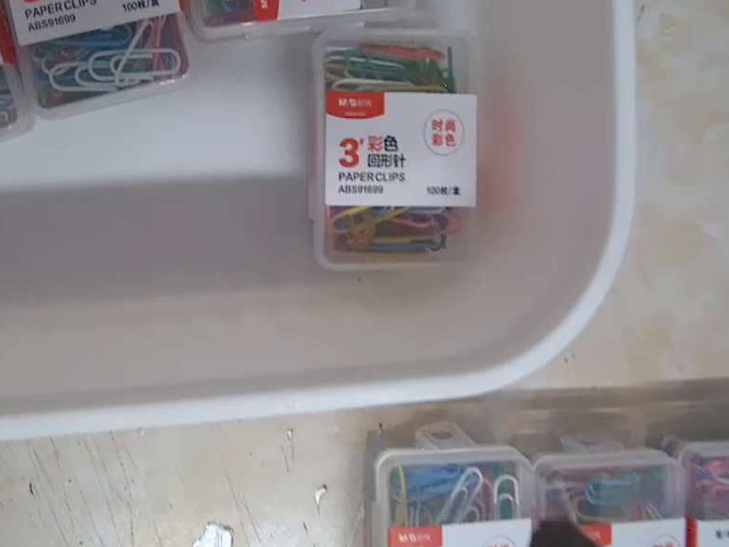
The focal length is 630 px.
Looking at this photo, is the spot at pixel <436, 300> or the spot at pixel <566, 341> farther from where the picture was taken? The spot at pixel <436, 300>
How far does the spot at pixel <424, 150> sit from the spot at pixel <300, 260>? 0.053m
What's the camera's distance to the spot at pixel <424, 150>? 0.199m
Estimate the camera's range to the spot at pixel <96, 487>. 0.207m
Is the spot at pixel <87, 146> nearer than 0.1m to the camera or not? No
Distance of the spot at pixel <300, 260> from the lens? 0.216m
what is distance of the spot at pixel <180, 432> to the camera 0.214m
